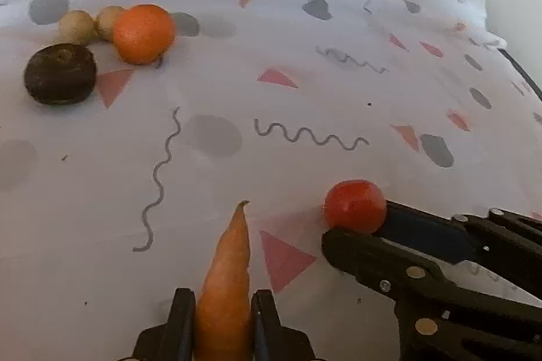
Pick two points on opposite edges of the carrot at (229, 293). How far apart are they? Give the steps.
Physical size ~ 1.6 cm
Edges: (199, 293), (250, 294)
Size in the image = sqrt((250 - 199)**2 + (294 - 293)**2) = 51 px
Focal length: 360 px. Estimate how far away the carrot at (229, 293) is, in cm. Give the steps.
Depth = focal length * physical size / size in the image = 360 * 1.6 / 51 = 11.3 cm
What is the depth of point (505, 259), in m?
0.12
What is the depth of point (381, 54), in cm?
27.7
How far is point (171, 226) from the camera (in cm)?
14.5
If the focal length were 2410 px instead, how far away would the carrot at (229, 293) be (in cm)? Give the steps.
Depth = focal length * physical size / size in the image = 2410 * 1.6 / 51 = 75.6 cm
